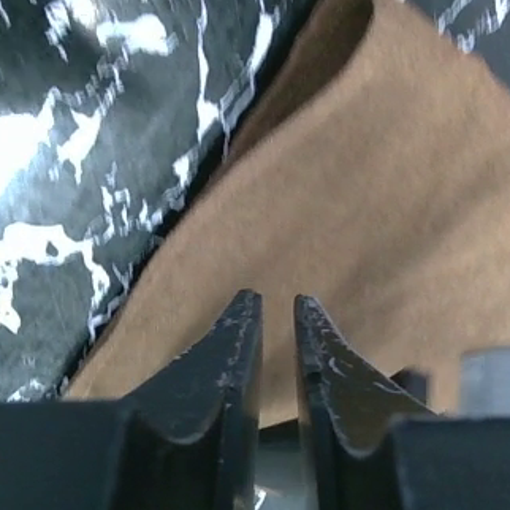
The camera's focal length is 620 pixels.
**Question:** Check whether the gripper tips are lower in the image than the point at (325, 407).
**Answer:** No.

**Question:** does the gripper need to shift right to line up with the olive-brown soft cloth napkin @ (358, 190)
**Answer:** Yes.

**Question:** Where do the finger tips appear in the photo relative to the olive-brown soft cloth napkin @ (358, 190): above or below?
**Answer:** Below.

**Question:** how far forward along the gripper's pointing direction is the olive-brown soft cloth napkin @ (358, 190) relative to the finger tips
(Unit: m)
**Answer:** ~0.092 meters.

